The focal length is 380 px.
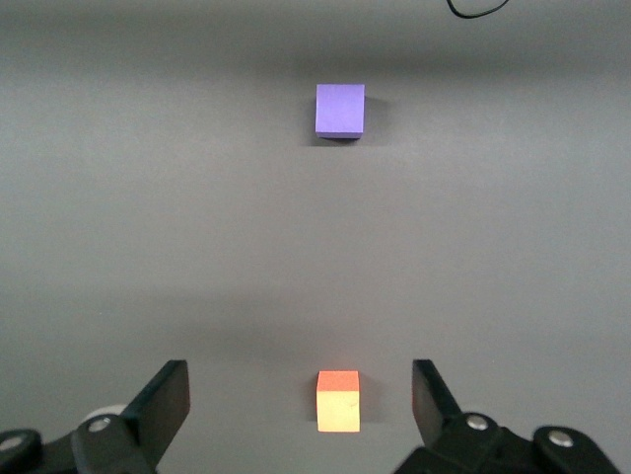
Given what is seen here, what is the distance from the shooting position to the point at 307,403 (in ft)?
1.99

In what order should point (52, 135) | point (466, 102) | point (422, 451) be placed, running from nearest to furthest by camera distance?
point (422, 451) < point (466, 102) < point (52, 135)

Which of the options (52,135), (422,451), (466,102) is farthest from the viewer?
(52,135)

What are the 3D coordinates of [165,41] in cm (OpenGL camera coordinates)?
(-22.0, 28.3, -54.5)

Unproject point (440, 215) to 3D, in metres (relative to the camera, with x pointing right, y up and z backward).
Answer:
(0.177, 0.033, -0.553)

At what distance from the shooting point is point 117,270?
0.60 meters

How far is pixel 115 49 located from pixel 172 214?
0.825 ft

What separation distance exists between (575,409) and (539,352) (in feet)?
0.35

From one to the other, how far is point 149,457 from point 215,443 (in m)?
0.59

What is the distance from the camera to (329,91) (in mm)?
488

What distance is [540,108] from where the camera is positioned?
52.5 centimetres

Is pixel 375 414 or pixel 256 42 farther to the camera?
pixel 375 414

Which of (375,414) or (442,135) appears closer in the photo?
(442,135)

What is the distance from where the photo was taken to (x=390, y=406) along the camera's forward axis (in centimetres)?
59.7

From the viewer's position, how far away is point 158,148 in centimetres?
56.6

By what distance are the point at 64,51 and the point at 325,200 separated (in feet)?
1.45

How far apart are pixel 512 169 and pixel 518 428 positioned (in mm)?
397

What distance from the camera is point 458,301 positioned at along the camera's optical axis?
56.8cm

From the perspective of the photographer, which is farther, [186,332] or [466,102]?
[186,332]

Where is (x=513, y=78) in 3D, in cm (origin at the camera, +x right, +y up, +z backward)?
(26.9, 22.1, -52.2)

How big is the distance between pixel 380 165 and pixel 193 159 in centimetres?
27.4

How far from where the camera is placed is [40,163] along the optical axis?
0.58m

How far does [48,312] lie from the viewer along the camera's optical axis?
24.14 inches
